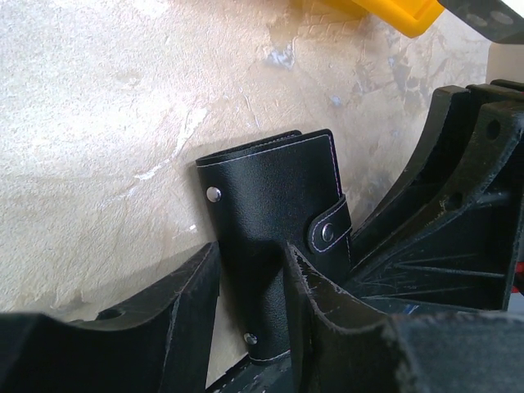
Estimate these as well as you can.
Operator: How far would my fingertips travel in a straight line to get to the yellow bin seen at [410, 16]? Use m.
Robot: 0.17 m
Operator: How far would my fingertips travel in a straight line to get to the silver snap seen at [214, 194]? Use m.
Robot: 0.03 m
